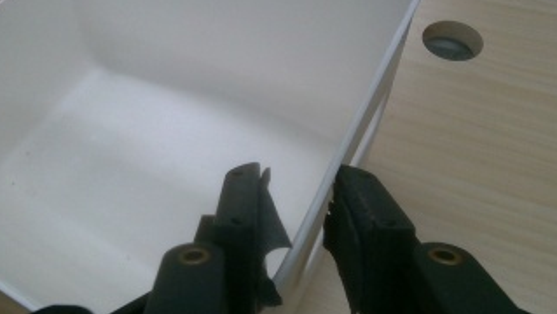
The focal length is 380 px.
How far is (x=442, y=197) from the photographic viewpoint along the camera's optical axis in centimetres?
25.3

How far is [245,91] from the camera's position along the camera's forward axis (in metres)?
0.28

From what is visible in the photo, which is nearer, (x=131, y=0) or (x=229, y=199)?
(x=229, y=199)

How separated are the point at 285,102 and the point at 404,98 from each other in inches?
3.74

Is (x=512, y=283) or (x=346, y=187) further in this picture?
(x=512, y=283)

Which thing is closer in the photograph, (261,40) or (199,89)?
(261,40)

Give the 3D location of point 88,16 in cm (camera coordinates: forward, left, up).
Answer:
(29.0, 14.7, 10.9)

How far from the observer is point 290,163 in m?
0.26

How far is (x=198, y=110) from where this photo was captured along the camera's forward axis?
28.9cm

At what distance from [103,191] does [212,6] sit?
0.474 feet

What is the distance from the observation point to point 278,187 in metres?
0.25

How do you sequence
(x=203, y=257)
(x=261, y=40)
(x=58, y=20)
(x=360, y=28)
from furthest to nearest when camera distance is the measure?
1. (x=58, y=20)
2. (x=261, y=40)
3. (x=360, y=28)
4. (x=203, y=257)

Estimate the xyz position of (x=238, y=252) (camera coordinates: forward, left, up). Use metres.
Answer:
(0.074, 0.008, -0.019)

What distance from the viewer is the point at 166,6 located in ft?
0.86

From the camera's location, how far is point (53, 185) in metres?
0.26

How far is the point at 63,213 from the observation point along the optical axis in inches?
9.80

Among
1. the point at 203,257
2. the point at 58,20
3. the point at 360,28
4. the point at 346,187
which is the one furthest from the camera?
the point at 58,20

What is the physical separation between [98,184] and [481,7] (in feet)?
1.15

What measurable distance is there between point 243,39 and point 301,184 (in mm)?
104

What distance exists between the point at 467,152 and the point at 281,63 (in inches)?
5.62

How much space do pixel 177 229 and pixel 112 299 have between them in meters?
0.06

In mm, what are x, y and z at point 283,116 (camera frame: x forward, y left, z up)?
(276, -4, 29)

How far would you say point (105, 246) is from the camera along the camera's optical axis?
0.24 meters
